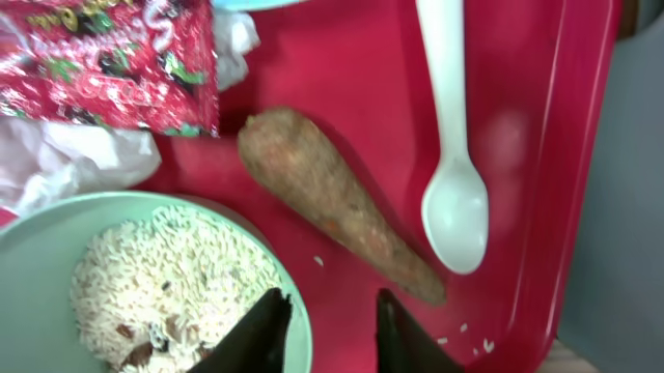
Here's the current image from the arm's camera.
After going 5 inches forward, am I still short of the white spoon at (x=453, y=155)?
nope

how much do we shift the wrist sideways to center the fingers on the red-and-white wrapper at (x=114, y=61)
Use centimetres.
About 7.5 centimetres left.

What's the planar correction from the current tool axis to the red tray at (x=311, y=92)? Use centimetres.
Go 0.9 centimetres left and 4.4 centimetres up.

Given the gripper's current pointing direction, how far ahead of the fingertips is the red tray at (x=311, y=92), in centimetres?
Close to 8.1 centimetres.

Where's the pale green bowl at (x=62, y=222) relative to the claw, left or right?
Going by the photo, left.

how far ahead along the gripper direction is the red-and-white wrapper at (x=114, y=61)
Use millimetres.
Approximately 52 millimetres.

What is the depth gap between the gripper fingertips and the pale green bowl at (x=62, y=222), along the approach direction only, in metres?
Looks like 0.038 metres.

